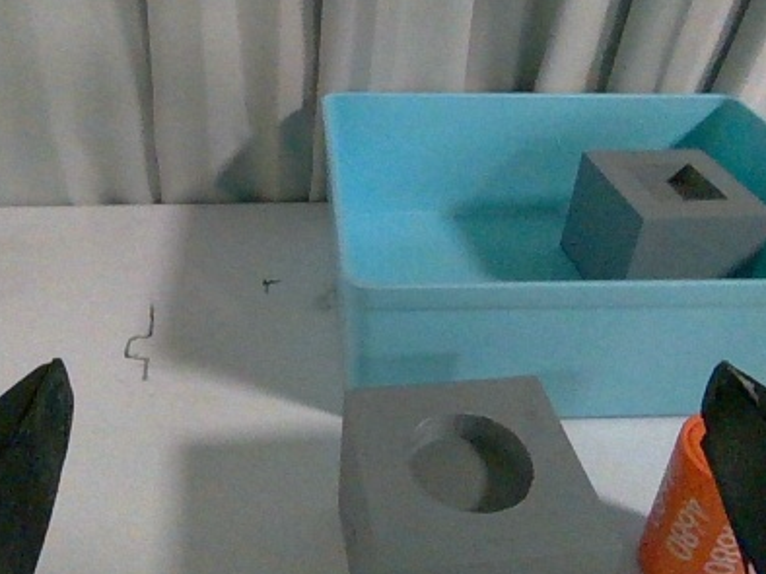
**Question:** If someone named the wrong side of the cylinder at pixel (691, 532) for the round-hole cube at pixel (475, 518) from the camera's view, which side would the error say: right or left?
a. right b. left
**Answer:** a.

**Question:** If the cylinder at pixel (691, 532) is nudged a bit to the right in the camera view, does the horizontal gap between it and the round-hole cube at pixel (475, 518) shrink?
a. yes b. no
**Answer:** b.

